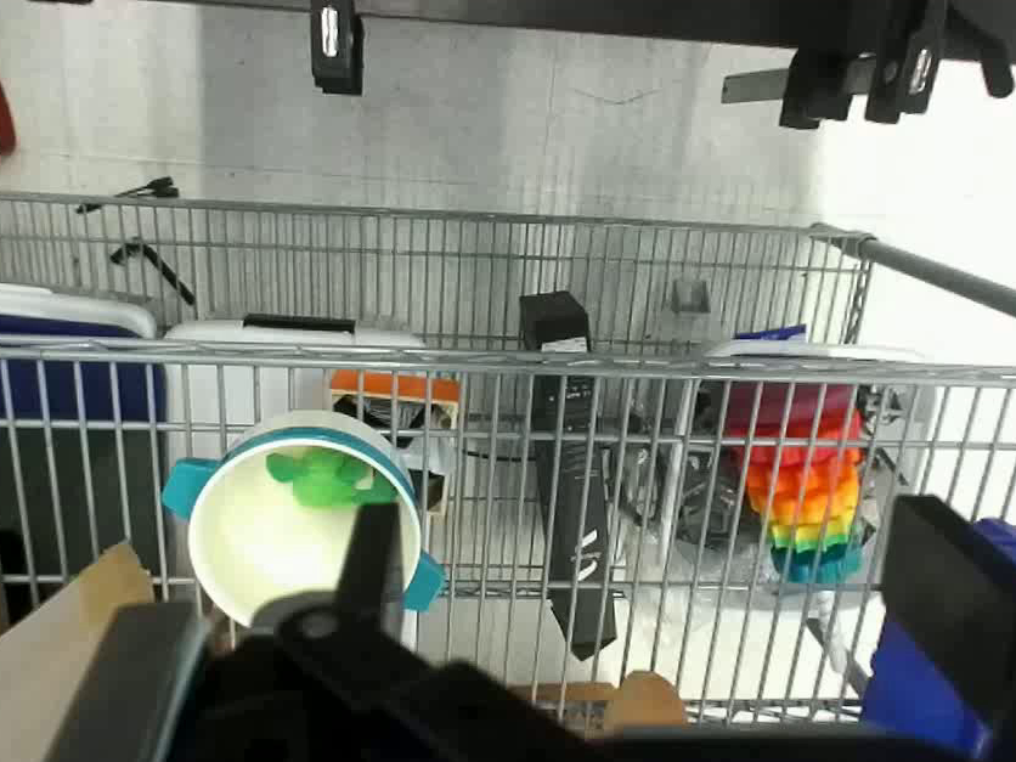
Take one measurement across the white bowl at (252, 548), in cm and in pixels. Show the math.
Physical span ≈ 12.9 cm
Opposite edges: (192, 566), (415, 492)
Span in pixels = sqrt((415 - 192)^2 + (566 - 492)^2) = 235 px
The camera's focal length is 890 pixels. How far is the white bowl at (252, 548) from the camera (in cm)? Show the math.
Distance = focal length * physical span / span in pixels = 890 * 12.9 / 235 = 48.9 cm
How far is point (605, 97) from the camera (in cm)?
117.7
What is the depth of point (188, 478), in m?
0.49
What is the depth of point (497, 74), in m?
1.16
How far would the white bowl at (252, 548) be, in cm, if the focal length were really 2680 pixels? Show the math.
Distance = focal length * physical span / span in pixels = 2680 * 12.9 / 235 = 147.1 cm
